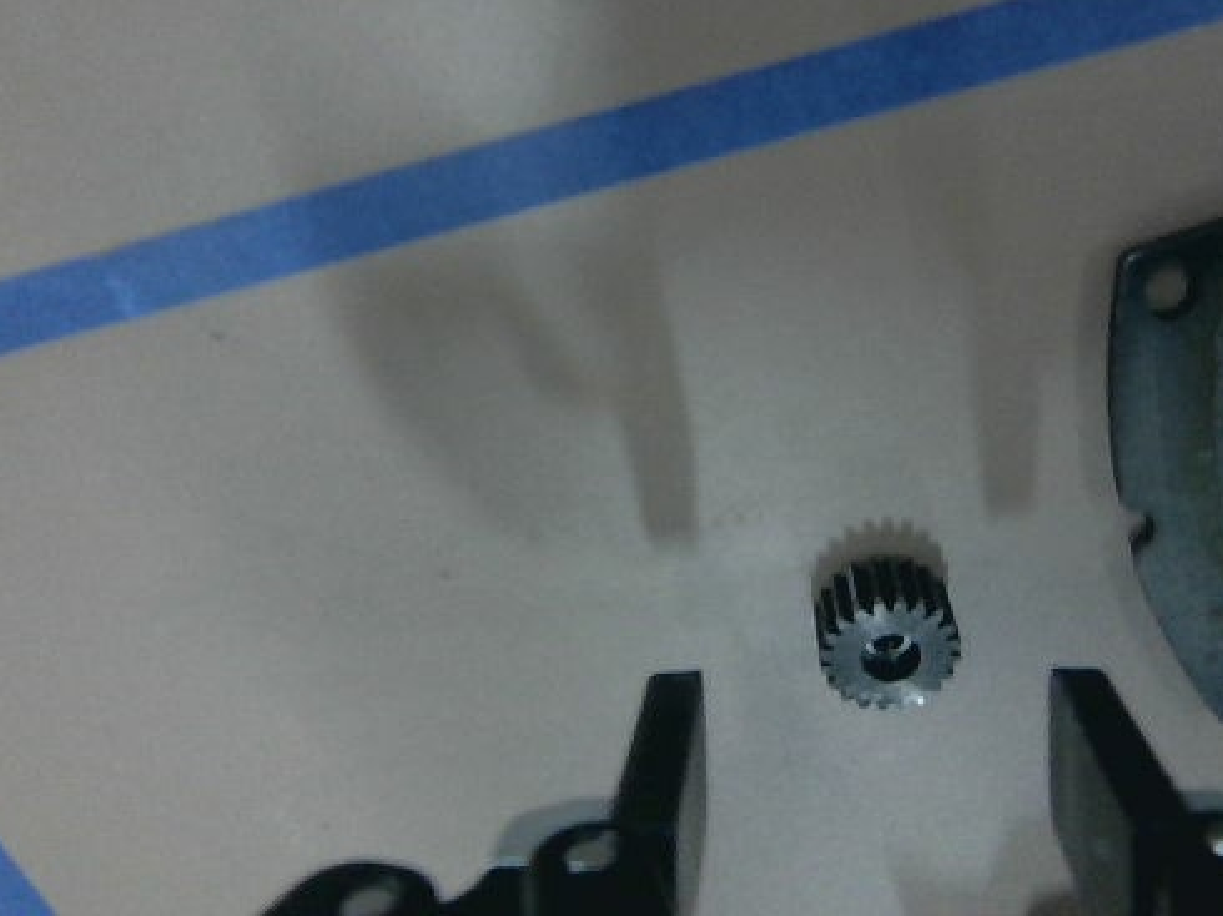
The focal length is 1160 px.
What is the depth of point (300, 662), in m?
0.180
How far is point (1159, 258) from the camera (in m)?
0.158
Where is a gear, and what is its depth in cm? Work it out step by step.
Pixel: (887, 622)
Edge pixels: (878, 557), (896, 708)
Size in the image = √((896 − 878)² + (708 − 557)²) = 152 px
Actual size ≈ 2.4 cm
Depth = focal length × actual size ÷ size in the image = 1160 × 2.4 ÷ 152 = 18.3 cm
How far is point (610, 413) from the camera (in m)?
0.165
